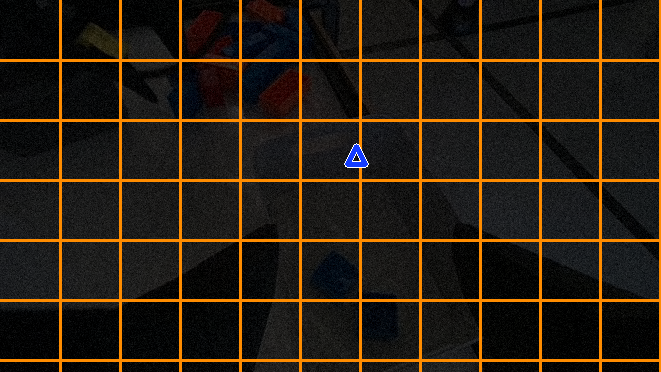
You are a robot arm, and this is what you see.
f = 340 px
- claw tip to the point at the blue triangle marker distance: 22.6 cm
